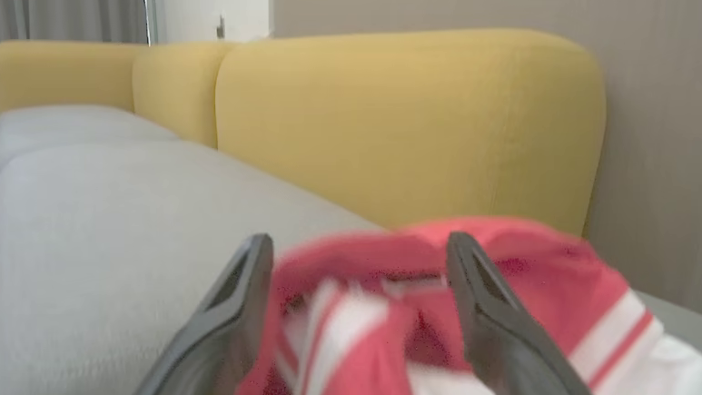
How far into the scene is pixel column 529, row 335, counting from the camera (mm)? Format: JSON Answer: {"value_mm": 75}
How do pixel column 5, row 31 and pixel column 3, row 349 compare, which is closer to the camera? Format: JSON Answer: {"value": "pixel column 3, row 349"}
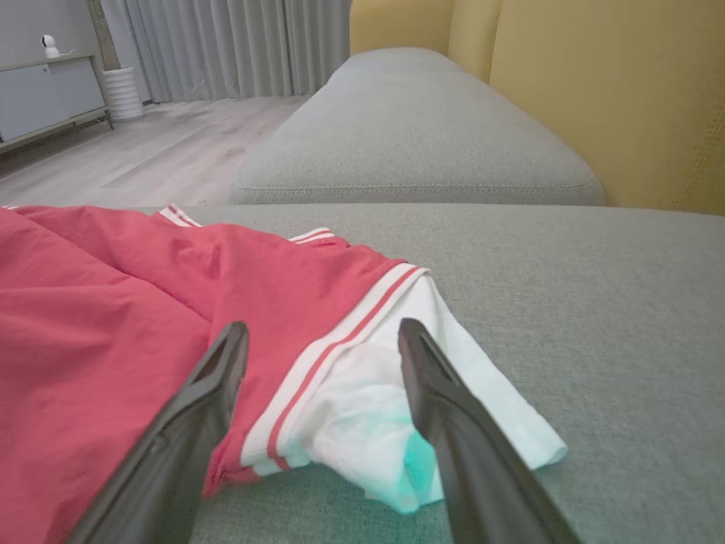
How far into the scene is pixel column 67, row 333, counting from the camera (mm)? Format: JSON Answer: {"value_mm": 163}
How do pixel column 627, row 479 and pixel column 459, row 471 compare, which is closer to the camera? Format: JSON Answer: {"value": "pixel column 459, row 471"}
